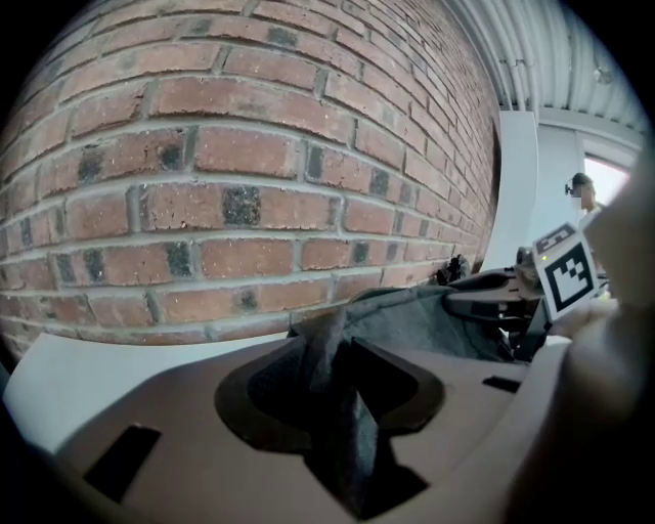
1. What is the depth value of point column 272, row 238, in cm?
17.7 cm
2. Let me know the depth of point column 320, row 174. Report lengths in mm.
177 mm
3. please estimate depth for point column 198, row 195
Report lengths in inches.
4.8 in
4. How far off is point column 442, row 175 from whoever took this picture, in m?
0.316 m
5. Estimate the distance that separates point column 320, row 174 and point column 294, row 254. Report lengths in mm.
107 mm
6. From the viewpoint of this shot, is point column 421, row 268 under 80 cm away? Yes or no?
Yes
